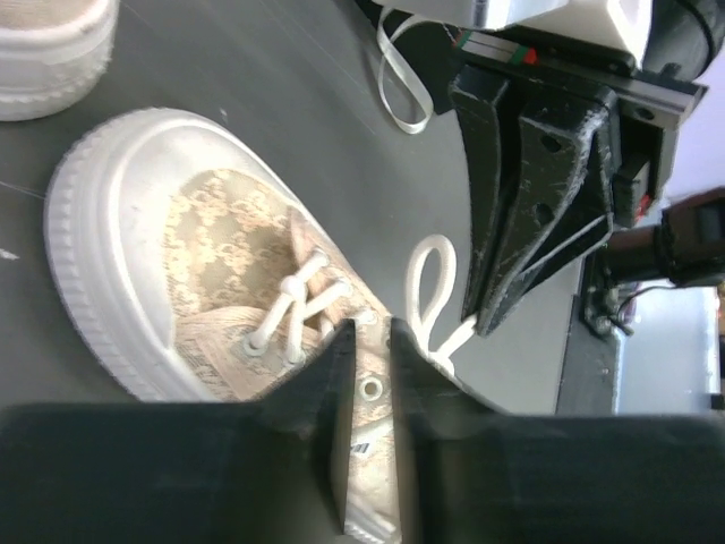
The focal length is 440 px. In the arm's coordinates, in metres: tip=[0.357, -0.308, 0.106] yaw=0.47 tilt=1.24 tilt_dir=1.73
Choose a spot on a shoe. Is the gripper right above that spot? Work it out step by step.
Shoe: at (57, 42)
Going straight down, the gripper lands at: (317, 337)
Error right in the image ≈ -0.098 m
Error up in the image ≈ 0.086 m
Image right, in the arm's axes = (cos(yaw), sin(yaw)) = (cos(0.47), sin(0.47)) = (0.892, 0.453)
Image up, in the arm's axes = (-sin(yaw), cos(yaw)) = (-0.453, 0.892)
Move = error right × image right + error up × image up = -0.098 × (0.892, 0.453) + 0.086 × (-0.453, 0.892) = (-0.126, 0.032) m
Target = tip + move = (0.357, -0.308) + (-0.126, 0.032) = (0.231, -0.276) m
Distance to move = √((-0.126)² + 0.032²) = 0.130 m
Lined up (within 0.02 m)? 0.130 ≥ 0.02, so no
